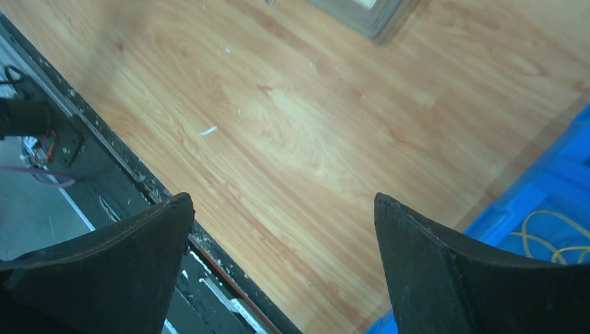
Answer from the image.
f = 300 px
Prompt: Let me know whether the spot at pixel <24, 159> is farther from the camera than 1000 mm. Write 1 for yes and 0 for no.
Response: 0

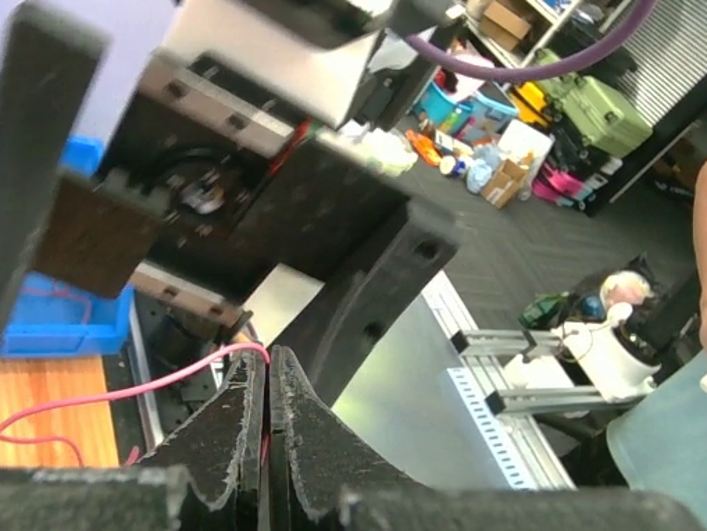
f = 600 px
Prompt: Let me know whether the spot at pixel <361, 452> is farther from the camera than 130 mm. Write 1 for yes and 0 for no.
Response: 0

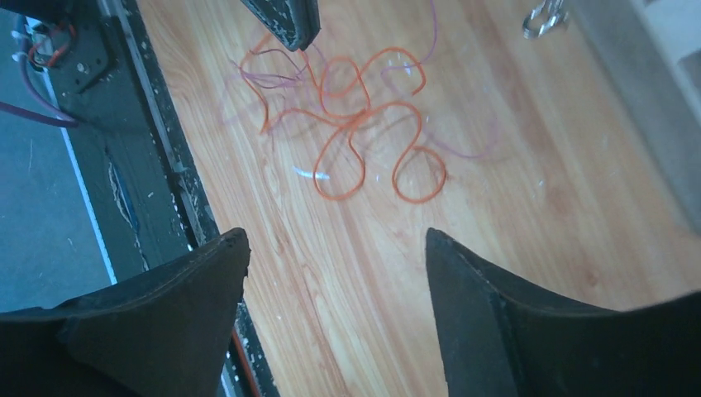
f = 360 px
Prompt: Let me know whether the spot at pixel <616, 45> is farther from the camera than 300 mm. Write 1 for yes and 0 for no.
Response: 0

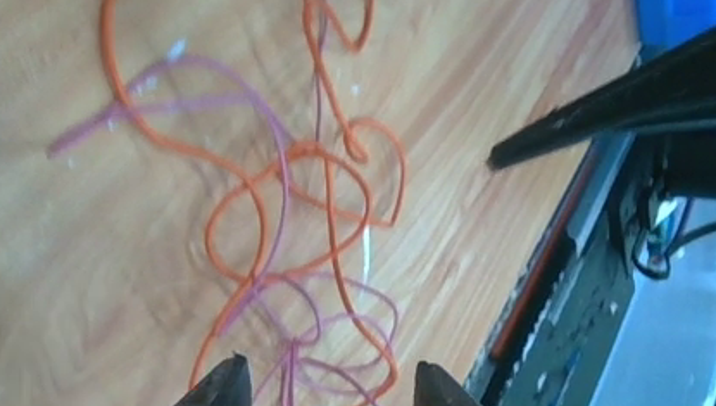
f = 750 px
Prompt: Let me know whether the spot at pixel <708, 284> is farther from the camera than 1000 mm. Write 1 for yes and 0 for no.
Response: 0

